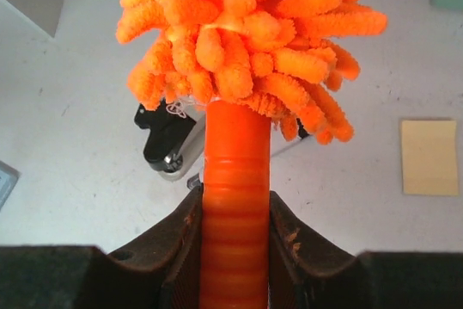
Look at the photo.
What would you say the width of the yellow sticky note is, in m? -> 0.051 m.
The yellow sticky note: how long, in m? -> 0.075 m.
Which of these is closer to the viewer: the yellow sticky note or the ribbed orange handle? -> The ribbed orange handle.
